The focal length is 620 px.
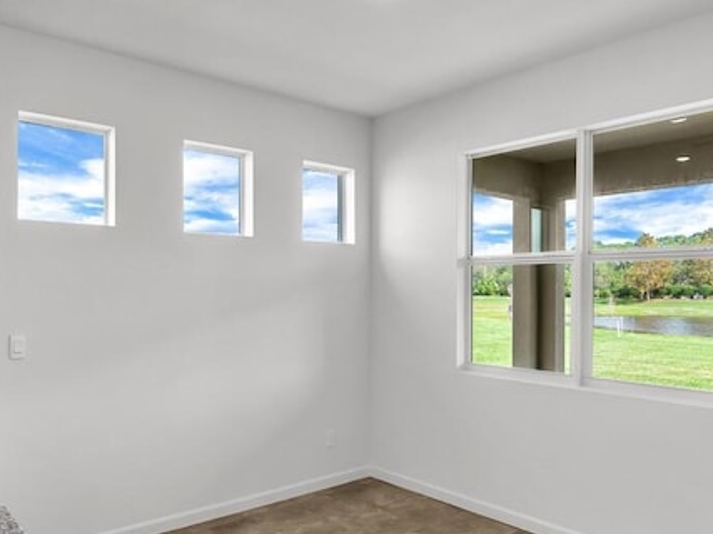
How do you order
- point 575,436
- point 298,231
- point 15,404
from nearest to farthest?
point 15,404 → point 575,436 → point 298,231

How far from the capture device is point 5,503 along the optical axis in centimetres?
296

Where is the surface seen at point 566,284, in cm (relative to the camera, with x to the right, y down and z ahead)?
(125, 11, 382)

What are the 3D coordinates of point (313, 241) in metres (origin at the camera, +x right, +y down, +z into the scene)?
(-0.32, -0.18, 4.48)

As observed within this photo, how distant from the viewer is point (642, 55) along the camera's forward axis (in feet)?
11.2

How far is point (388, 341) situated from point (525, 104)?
1.90 meters

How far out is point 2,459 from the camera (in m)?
2.94

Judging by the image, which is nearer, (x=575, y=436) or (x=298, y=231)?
(x=575, y=436)

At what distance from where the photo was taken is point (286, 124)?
169 inches

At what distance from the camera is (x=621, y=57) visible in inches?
138

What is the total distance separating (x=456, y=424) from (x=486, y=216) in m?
1.43

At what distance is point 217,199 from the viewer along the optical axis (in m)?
4.01

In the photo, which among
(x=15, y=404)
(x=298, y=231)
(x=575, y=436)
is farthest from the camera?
(x=298, y=231)

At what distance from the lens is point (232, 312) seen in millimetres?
3950

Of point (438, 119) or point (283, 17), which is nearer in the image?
point (283, 17)

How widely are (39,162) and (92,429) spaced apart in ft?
4.92

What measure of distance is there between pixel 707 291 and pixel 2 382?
360 cm

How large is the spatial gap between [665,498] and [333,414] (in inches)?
85.9

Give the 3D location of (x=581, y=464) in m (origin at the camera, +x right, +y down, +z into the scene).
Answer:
(1.27, 1.13, 3.57)

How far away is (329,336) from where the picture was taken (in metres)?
4.55

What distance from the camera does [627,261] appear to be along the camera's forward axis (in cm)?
357

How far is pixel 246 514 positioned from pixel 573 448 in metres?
2.05
